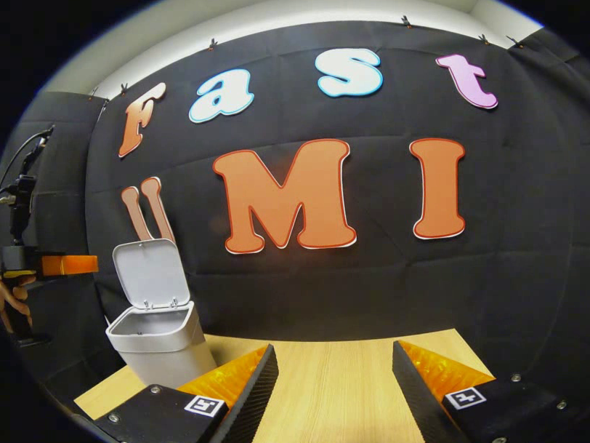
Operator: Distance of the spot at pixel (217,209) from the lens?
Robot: 67.9 centimetres.
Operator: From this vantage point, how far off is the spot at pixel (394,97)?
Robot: 54.9 centimetres.
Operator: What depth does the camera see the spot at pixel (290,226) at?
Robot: 63.0 centimetres.
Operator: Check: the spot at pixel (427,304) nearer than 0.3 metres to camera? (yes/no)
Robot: No.
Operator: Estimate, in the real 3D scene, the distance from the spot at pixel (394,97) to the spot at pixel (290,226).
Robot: 52.2 centimetres.
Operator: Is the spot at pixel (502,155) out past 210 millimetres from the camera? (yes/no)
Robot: Yes.
